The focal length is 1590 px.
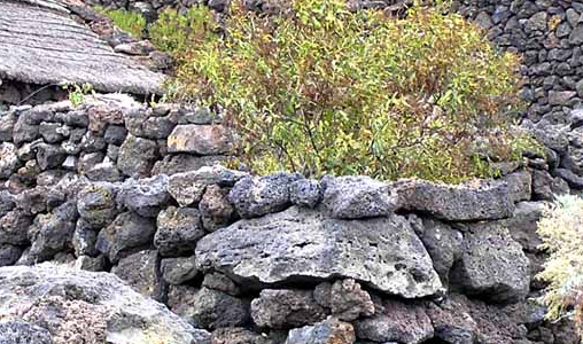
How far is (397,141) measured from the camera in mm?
7603

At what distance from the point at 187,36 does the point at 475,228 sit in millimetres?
11519

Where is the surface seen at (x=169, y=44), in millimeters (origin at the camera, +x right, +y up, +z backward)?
(-1390, 1457, -18231)

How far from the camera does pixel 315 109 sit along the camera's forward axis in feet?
25.3

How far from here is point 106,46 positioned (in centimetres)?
1711

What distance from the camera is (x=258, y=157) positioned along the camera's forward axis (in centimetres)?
791

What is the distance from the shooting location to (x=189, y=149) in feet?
31.2

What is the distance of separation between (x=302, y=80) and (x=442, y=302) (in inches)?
70.0

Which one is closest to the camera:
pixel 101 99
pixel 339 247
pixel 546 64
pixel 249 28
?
pixel 339 247

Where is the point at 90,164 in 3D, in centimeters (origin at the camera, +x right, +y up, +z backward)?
(-128, 5, -1019)

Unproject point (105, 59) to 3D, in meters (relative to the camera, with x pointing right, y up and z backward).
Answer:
(-1.92, 1.16, -16.48)

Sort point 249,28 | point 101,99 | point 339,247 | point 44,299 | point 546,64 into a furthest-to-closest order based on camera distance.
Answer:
point 546,64 > point 101,99 > point 249,28 > point 339,247 > point 44,299

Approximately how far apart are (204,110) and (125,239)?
2872 mm

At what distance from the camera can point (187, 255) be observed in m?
6.42

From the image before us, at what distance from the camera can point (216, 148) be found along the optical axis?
935 cm

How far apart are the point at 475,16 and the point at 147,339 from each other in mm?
11314

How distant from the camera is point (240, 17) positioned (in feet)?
28.8

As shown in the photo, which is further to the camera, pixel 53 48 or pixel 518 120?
pixel 53 48

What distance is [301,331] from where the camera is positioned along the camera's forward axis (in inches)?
233

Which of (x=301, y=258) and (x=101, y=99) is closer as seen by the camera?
(x=301, y=258)

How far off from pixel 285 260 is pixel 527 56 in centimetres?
1004

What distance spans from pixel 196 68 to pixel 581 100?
7352mm

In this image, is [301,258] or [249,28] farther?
[249,28]
